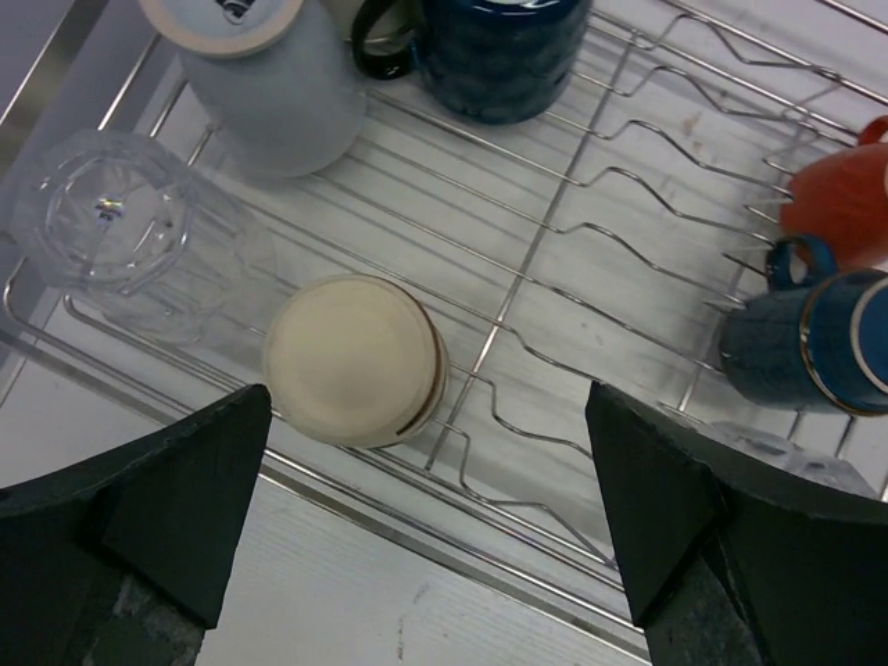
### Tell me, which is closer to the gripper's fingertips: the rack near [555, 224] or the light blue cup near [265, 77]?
the light blue cup

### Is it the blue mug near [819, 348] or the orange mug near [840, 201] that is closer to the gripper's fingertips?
the blue mug

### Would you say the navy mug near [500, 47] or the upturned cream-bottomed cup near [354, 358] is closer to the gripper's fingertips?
the upturned cream-bottomed cup

